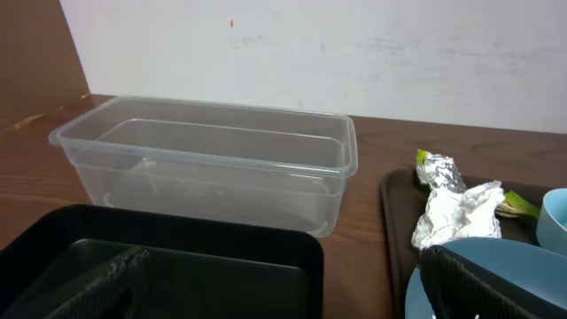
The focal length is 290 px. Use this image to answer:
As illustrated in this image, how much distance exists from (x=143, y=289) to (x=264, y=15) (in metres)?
0.541

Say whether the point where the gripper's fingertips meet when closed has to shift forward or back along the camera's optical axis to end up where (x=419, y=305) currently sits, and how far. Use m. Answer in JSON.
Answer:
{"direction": "forward", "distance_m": 0.141}

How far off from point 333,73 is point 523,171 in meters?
0.360

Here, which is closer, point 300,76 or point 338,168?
point 338,168

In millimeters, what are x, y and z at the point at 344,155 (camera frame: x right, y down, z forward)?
(66, -5, 325)

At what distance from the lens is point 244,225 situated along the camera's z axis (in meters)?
0.275

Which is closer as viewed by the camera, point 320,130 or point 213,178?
point 213,178

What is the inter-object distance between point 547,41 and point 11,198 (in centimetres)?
84.9

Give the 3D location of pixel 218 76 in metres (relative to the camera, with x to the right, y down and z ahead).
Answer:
(-0.142, -0.177, 0.608)

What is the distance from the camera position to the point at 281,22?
1.763ft

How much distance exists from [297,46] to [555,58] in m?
0.460

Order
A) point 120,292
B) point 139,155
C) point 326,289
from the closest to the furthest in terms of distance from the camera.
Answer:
point 120,292 < point 326,289 < point 139,155

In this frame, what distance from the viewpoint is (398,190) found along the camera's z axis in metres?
0.395

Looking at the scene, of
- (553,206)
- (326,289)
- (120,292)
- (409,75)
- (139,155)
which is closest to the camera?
(120,292)

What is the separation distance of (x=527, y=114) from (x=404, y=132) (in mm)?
252

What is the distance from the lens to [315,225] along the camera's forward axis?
1.100 ft

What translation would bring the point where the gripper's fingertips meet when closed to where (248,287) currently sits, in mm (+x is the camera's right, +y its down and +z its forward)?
(-33, 84, 170)

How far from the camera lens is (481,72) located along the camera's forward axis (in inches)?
21.04

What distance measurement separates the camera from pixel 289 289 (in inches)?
10.45

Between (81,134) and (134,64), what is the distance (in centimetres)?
35.2

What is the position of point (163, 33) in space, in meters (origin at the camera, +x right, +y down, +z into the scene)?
(-0.246, -0.256, 0.576)

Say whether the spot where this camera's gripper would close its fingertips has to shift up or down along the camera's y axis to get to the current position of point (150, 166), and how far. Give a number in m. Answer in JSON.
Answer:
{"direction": "up", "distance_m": 0.028}

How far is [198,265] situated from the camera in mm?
283

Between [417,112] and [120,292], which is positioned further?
[417,112]

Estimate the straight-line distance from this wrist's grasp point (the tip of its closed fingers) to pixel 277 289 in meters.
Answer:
0.190

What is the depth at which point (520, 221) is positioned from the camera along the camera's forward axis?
0.350m

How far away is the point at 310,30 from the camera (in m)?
0.537
